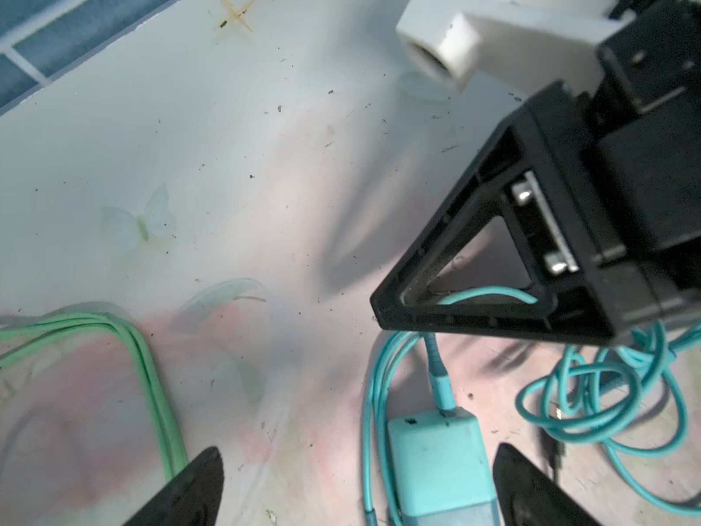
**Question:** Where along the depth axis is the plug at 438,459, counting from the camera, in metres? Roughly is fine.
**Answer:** 0.13 m or so.

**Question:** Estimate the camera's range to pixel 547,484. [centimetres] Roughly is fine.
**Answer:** Its depth is about 7 cm.

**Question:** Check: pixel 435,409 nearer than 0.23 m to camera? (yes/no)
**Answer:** yes

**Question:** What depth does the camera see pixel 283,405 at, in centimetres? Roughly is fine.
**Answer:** Roughly 15 cm.

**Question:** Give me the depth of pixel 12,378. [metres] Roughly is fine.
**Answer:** 0.16 m.

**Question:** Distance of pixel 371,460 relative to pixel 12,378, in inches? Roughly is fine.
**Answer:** Roughly 8 in in a straight line.

